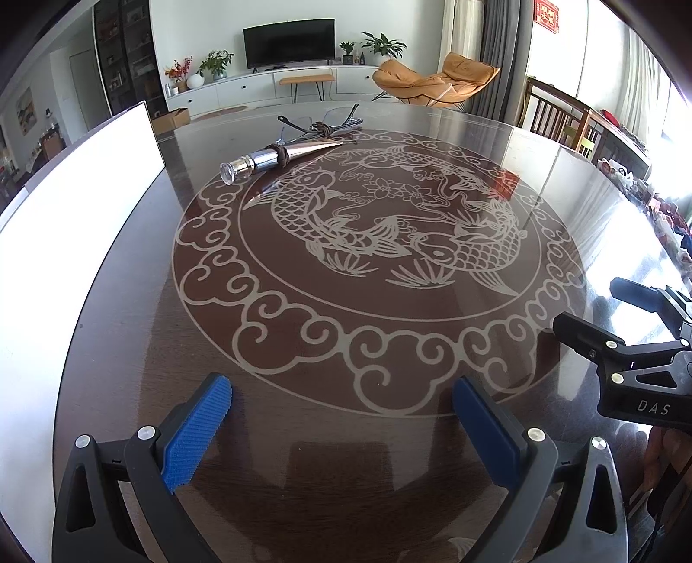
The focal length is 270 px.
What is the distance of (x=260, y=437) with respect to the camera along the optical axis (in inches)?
3.98

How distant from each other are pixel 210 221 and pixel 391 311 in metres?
0.159

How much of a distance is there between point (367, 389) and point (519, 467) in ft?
0.246

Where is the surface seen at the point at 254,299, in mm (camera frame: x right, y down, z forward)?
(-50, 2, 144)

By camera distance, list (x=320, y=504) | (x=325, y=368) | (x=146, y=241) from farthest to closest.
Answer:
(x=146, y=241) → (x=325, y=368) → (x=320, y=504)

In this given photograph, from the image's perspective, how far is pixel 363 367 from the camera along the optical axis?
122 mm

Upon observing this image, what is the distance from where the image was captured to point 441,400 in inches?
4.35

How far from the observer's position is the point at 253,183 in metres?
0.223

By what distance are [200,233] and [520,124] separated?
272.0 cm

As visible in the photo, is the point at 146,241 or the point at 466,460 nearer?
the point at 466,460

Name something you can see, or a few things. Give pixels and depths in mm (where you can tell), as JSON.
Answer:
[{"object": "orange lounge chair", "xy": [433, 82]}, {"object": "silver horn-shaped flask", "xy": [277, 157], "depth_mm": 225}, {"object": "round glass table", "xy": [130, 303]}, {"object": "white board", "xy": [74, 208]}]

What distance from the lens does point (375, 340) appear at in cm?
12.9

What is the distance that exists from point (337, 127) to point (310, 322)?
295 mm

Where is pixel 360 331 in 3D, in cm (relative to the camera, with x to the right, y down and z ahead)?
(0.9, 1.8, 13.2)

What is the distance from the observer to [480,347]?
0.126 m

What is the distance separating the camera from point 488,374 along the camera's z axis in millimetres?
117

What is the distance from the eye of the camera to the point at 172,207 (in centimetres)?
21.0

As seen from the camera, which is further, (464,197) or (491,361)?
(464,197)
